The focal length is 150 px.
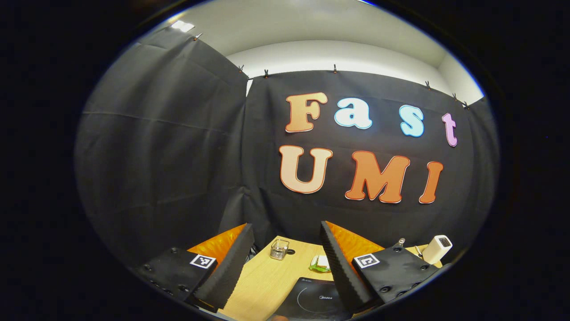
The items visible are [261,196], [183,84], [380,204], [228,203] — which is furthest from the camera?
[261,196]

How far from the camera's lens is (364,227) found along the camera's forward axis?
2.261ft

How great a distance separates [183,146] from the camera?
538 millimetres

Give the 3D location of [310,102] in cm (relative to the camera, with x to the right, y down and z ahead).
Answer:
(16.7, -43.4, 85.5)

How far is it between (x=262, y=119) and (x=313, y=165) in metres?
0.503

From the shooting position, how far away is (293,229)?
901 millimetres

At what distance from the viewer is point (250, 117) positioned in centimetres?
97.3

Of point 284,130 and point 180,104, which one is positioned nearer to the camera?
point 180,104

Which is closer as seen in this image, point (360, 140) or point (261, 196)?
point (360, 140)

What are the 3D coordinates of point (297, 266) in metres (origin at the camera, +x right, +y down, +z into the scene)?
(0.063, 0.586, 0.515)

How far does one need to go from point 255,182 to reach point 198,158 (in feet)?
1.526

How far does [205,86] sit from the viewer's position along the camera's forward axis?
1.948 feet

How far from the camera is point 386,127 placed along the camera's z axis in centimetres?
67.3

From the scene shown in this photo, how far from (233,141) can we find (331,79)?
828 mm

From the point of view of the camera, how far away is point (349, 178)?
0.760m

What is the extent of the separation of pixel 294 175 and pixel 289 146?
219mm

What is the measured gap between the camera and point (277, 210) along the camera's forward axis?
95.3cm

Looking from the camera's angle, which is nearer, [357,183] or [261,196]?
[357,183]

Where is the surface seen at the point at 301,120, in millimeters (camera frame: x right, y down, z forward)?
(109, -295, 878)

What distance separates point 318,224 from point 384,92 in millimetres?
1076

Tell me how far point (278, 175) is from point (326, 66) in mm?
1010

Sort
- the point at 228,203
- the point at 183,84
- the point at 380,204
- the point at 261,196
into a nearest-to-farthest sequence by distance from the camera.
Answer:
the point at 183,84
the point at 380,204
the point at 228,203
the point at 261,196

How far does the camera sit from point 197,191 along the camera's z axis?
2.017 feet
